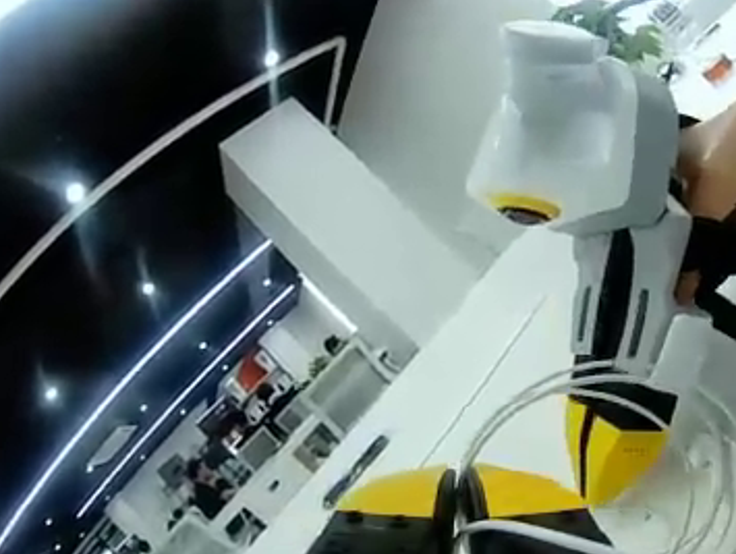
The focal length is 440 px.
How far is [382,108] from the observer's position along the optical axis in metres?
3.516

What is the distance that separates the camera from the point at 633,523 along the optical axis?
136mm

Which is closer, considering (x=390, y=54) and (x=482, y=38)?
(x=482, y=38)

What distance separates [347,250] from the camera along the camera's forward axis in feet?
9.862

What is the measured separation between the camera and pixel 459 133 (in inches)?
121.62

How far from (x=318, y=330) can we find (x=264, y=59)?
10.412 ft

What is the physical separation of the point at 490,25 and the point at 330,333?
3760 mm

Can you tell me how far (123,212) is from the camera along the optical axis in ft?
9.904

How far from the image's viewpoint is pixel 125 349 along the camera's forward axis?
4238mm

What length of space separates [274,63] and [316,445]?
2595 millimetres

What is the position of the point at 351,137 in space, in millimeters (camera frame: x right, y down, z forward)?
(-190, -1340, 4123)

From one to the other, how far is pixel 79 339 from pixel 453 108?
386.0 cm

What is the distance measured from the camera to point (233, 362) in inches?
199.34

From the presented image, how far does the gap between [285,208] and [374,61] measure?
137.8cm

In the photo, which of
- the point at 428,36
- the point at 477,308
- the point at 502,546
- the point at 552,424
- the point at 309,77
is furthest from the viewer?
the point at 309,77

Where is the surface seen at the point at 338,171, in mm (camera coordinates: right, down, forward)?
(-227, -770, 3162)

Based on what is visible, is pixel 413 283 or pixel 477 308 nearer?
pixel 477 308

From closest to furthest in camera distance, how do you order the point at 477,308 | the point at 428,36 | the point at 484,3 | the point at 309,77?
the point at 477,308, the point at 484,3, the point at 428,36, the point at 309,77

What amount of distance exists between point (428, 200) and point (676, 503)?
152.65 inches

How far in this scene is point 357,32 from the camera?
3210 mm

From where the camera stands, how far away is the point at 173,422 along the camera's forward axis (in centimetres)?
502.4

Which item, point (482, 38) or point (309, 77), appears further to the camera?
point (309, 77)

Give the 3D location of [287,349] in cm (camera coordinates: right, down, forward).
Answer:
(-97.0, 85.0, 508.9)
